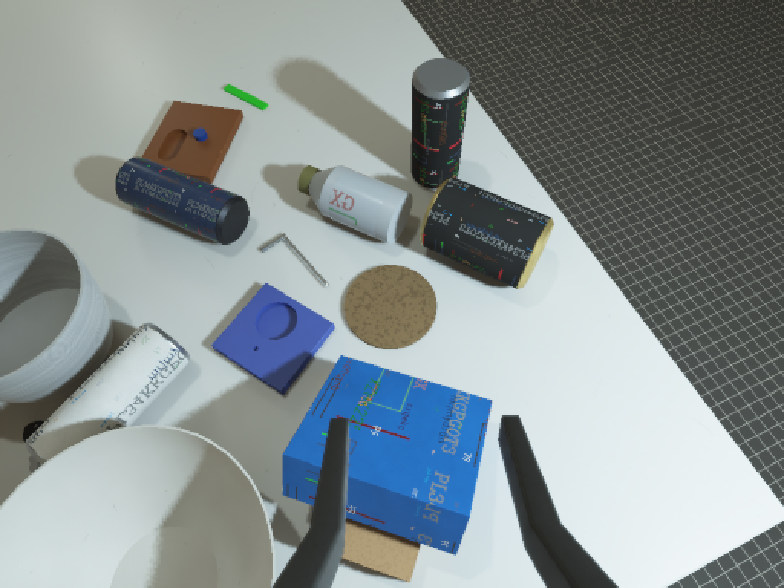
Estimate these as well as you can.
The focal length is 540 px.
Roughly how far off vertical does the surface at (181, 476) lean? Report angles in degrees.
39 degrees
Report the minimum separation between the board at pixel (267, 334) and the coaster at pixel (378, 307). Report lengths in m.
0.013 m
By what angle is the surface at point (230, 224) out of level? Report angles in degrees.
89 degrees
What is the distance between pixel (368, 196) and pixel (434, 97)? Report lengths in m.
0.111 m
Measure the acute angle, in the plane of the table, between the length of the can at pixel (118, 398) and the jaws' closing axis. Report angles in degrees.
54 degrees
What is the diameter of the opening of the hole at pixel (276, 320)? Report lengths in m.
0.040 m
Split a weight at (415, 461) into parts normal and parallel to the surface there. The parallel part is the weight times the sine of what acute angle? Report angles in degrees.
28 degrees
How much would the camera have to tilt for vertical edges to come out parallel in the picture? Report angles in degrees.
62 degrees
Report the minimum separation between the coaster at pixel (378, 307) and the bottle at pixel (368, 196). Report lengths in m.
0.021 m
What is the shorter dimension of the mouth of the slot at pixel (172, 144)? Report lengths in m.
0.024 m
